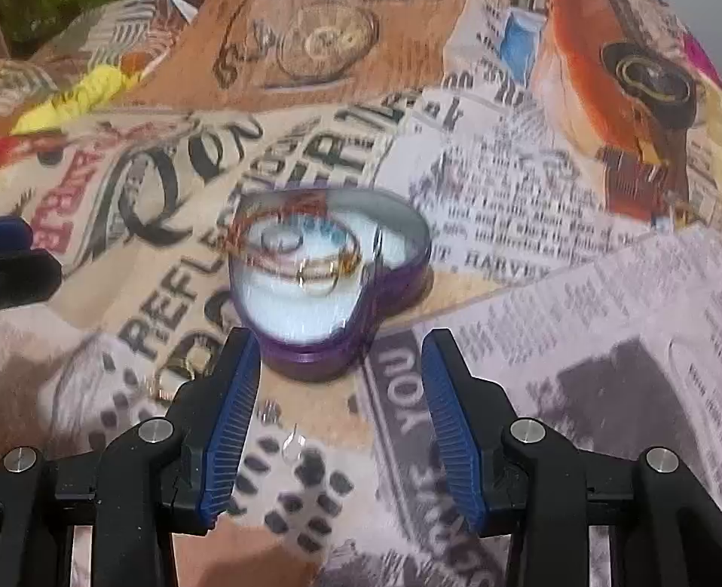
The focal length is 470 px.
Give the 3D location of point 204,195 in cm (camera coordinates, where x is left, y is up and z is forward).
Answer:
(9.9, 6.0, 27.8)

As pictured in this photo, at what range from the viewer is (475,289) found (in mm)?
240

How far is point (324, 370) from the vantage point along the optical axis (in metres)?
0.209

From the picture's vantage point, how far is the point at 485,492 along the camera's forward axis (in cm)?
7.3

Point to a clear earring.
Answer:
(294, 443)

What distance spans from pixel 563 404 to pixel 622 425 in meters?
0.032

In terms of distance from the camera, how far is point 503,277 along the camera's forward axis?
243mm

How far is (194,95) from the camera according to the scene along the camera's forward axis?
0.508m

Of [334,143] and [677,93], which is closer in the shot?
[334,143]

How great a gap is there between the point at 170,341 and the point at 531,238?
203 millimetres

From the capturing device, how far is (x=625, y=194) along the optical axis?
0.273 meters

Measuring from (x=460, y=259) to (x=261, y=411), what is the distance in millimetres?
131

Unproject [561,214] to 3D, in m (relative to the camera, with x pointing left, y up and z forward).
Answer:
(-0.122, 0.044, 0.261)

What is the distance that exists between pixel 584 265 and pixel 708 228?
12.8 cm

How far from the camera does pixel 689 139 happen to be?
444mm

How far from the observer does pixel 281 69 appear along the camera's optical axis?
50.6 centimetres

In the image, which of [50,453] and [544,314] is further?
[544,314]

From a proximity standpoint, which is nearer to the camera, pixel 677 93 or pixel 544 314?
pixel 544 314
